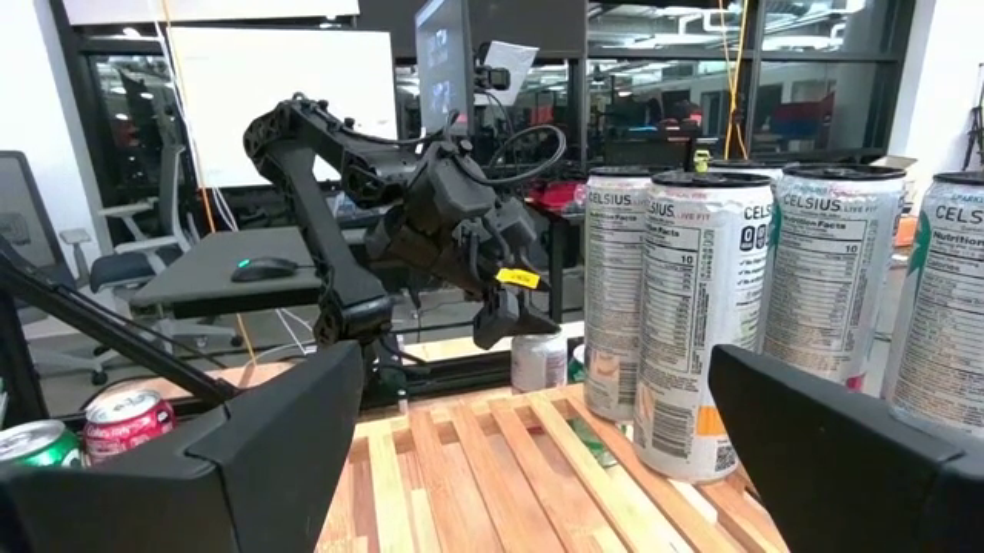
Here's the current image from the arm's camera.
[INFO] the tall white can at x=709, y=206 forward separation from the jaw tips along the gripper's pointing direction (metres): 0.119
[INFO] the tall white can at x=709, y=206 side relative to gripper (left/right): right
